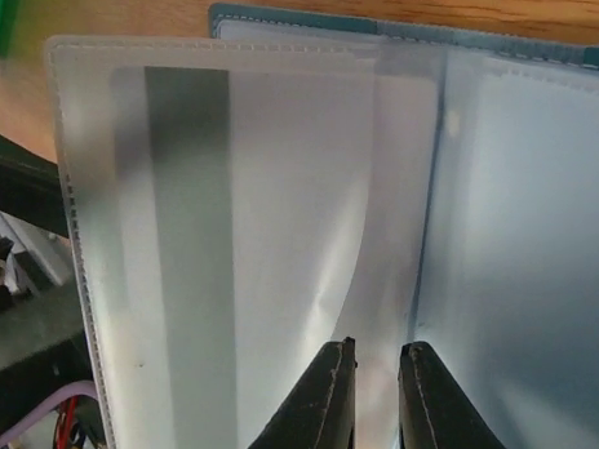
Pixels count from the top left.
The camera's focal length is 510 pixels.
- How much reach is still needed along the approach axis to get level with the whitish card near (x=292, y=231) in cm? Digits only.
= 1.3
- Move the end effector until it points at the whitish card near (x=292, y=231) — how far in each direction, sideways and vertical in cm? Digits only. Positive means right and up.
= -1.6, 2.2
